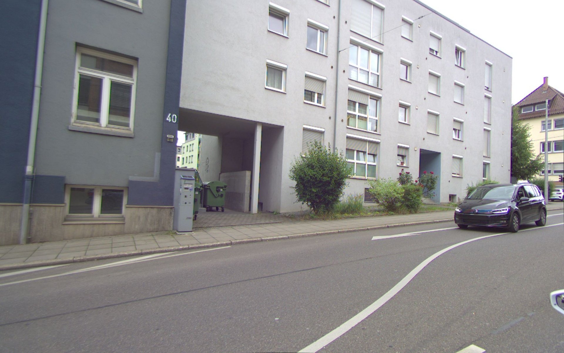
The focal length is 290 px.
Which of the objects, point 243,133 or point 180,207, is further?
point 243,133

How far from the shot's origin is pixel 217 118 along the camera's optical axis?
1452cm

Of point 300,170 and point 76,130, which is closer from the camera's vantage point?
point 76,130

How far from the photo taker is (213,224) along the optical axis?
994cm

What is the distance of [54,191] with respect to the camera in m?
7.72

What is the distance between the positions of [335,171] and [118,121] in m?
8.23

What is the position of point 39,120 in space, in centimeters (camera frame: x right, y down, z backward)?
(-648, -148, -765)

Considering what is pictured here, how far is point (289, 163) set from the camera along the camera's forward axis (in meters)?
14.6

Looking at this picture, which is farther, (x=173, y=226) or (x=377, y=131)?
(x=377, y=131)

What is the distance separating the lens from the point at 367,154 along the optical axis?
58.5ft

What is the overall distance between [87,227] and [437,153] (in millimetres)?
21561

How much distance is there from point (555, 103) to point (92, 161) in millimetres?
53910

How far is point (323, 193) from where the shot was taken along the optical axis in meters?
12.8

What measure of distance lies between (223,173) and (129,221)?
29.7 ft

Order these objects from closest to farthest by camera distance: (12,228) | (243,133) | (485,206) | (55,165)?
(12,228), (55,165), (485,206), (243,133)

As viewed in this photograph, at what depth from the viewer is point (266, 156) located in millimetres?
15720

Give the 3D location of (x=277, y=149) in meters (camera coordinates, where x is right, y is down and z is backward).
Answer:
(-0.32, -1.41, -14.64)

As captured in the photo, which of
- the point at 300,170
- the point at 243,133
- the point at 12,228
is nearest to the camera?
the point at 12,228

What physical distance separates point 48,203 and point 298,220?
7.78 m

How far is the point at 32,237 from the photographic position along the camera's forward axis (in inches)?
292

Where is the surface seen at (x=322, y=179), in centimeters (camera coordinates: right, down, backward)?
(161, 1, -1209)

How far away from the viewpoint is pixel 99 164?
835 cm

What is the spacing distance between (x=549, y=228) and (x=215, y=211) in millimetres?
12629
